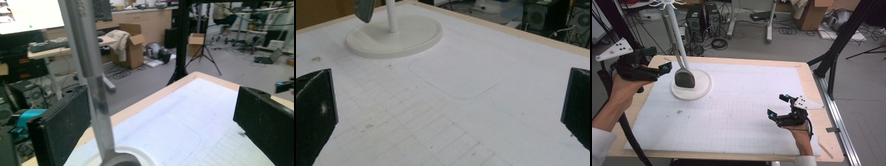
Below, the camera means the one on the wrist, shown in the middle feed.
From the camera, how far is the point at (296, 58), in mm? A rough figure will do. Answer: 443
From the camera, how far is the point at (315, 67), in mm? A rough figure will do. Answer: 410
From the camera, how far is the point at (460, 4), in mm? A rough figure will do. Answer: 2810
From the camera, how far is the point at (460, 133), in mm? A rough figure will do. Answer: 279
